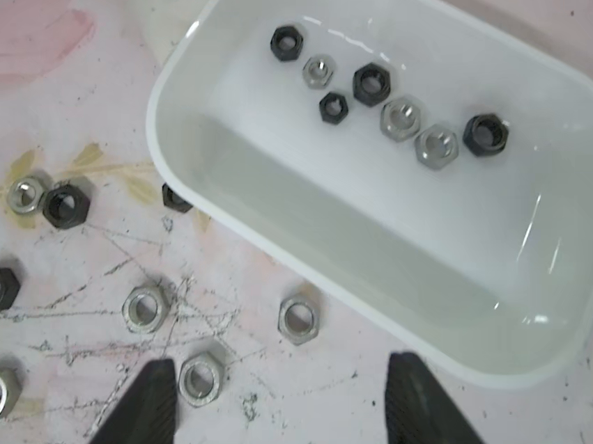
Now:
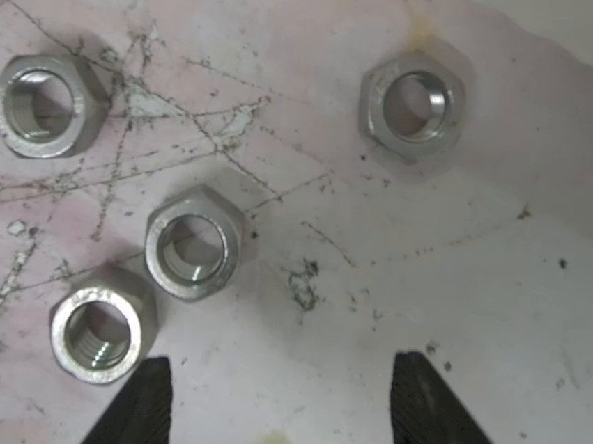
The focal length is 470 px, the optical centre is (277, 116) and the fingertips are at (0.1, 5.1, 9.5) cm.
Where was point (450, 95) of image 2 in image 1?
[315, 314]
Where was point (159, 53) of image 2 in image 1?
[193, 286]
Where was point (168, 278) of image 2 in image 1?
[188, 395]
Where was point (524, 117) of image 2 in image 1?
[352, 326]
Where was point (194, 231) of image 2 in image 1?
[200, 374]
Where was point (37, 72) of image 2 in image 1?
[143, 293]
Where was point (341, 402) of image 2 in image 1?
out of view
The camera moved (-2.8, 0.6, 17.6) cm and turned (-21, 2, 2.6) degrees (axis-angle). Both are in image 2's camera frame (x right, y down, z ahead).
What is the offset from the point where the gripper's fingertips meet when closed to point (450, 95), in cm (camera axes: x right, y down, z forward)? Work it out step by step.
Match in image 1: (315, 314)
Lens distortion: small
Corrected for the turn = (315, 314) rotated by (21, -2, -2.6) degrees = (301, 130)
Shift in x = 301 − 450 = -149 px
Pixels from centre = 301 − 277 = 24 px
Depth = (focal length × move right − pixels from centre × move ahead) / shift = (470 × (-2.8) − 24 × 17.6) / (-149) = (-1316 − 422.4) / (-149) = -1738.4 / (-149) = 11.7 cm
Right of the camera = (x − centre x) × depth / focal length = (450 − 277) × 11.7 / 470 = 4.3 cm
Down from the camera = (y − centre y) × depth / focal length = (95 − 116) × 11.7 / 470 = -0.5 cm
Offset = (right, down, depth) − fingertips = (4.3, -0.5, 11.7) − (0.1, 5.1, 9.5) = (4.2, -5.6, 2.2) cm
If I closed now, would that point be between the fingertips? no
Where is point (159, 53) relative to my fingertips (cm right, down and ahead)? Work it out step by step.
Match in image 1: (193, 286)
Lens distortion: small, but non-square pixels can throw off triangulation
Depth ≈ 12.5 cm
Right of the camera = (x − centre x) × depth / focal length = (159 − 277) × 12.5 / 470 = -3.1 cm
Down from the camera = (y − centre y) × depth / focal length = (53 − 116) × 12.5 / 470 = -1.7 cm
Offset = (right, down, depth) − fingertips = (-3.1, -1.7, 12.5) − (0.1, 5.1, 9.5) = (-3.2, -6.8, 3.0) cm
If I closed now, would that point be between the fingertips? no
